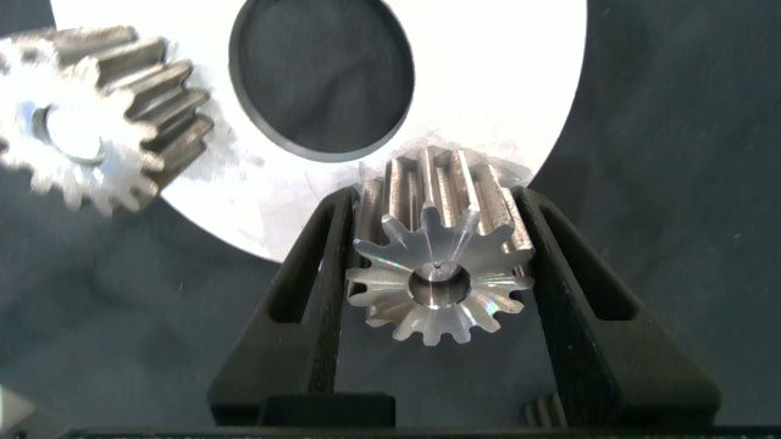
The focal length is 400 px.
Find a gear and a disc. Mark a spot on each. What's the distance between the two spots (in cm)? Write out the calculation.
Gear: pixel (104, 129), depth ≈ 8.9 cm
Disc: pixel (497, 48), depth ≈ 10.2 cm
Offset across the image ≈ 9.5 cm
Depth offset = 10.2 - 8.9 = 1.3 cm
Distance = sqrt(offset across the image^2 + depth offset^2) = sqrt(9.5^2 + 1.3^2) = 9.6 cm
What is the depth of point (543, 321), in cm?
9.6
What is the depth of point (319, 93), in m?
0.118
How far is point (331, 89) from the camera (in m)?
0.117
